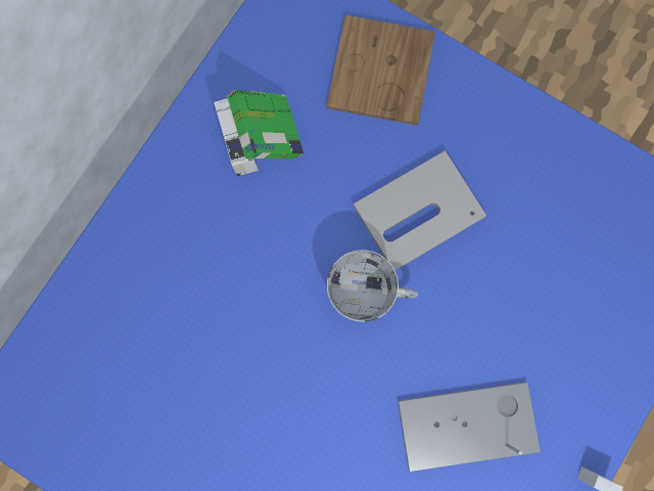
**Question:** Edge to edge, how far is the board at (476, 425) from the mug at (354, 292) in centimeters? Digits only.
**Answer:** 12.4

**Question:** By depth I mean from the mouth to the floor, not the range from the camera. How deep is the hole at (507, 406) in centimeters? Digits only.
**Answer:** 0.8

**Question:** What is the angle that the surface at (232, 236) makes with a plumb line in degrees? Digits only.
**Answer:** 90

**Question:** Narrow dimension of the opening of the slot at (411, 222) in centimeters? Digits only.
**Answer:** 2.0

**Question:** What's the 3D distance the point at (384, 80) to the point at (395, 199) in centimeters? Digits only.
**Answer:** 18.9

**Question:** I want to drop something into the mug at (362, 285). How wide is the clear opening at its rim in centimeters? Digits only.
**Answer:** 9.4

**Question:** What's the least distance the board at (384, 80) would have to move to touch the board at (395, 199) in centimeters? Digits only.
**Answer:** 5.7

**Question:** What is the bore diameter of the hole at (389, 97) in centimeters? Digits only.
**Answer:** 4.6

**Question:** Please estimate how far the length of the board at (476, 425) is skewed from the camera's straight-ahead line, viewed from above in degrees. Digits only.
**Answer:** 82

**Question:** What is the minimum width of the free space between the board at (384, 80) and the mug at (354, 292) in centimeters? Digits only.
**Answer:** 22.1

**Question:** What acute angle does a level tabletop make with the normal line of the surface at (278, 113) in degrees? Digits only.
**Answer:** 45

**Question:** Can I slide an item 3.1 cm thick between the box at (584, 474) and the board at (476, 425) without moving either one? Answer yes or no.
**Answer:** yes

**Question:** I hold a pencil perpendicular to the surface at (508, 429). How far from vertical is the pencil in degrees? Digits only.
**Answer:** 0

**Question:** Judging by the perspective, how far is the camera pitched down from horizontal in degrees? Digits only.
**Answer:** 82

